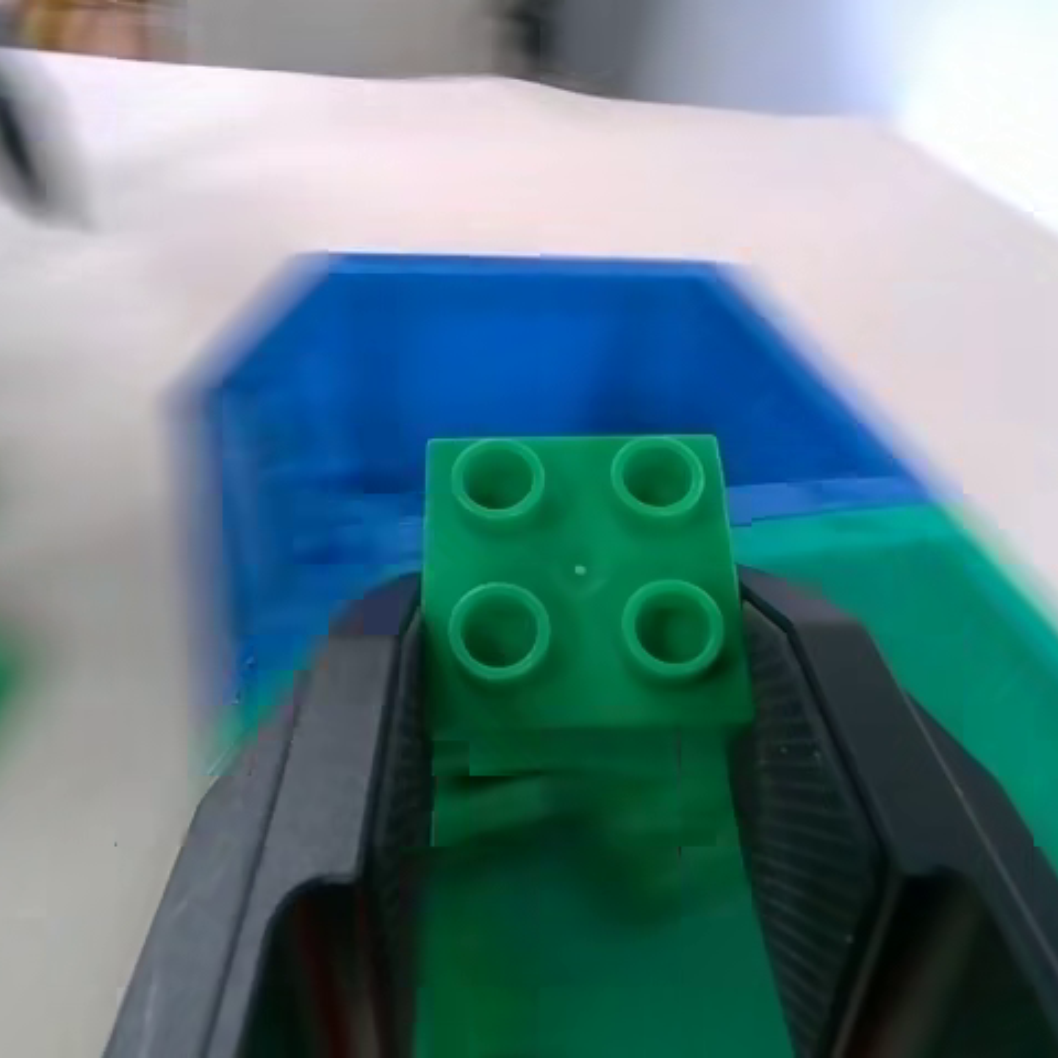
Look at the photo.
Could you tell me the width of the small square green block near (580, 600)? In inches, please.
1.2
